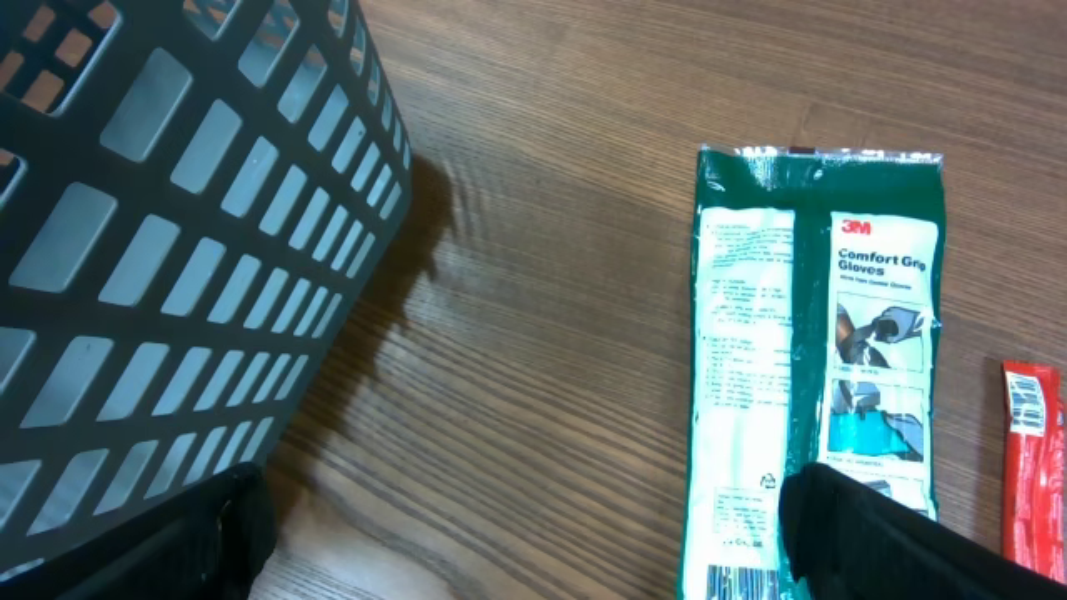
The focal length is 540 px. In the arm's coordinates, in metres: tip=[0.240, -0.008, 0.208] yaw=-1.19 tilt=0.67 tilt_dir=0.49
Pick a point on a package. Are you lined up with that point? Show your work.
Package: pixel (817, 222)
Where the gripper would land if lowered straight down: (563, 441)
Error right in the picture ≈ 0.145 m
Error up in the picture ≈ 0.123 m
Picture right, in the arm's axes = (cos(yaw), sin(yaw)) = (cos(-1.19), sin(-1.19)) = (0.372, -0.928)
Picture up, in the arm's axes = (-sin(yaw), cos(yaw)) = (0.928, 0.372)
Move = error right × picture right + error up × picture up = 0.145 × (0.372, -0.928) + 0.123 × (0.928, 0.372) = (0.168, -0.089) m
Goal = tip + move = (0.240, -0.008) + (0.168, -0.089) = (0.408, -0.097) m
Length of the move = √(0.168² + (-0.089)²) = 0.190 m
Lined up (within 0.02 m)? 0.190 ≥ 0.02, so no
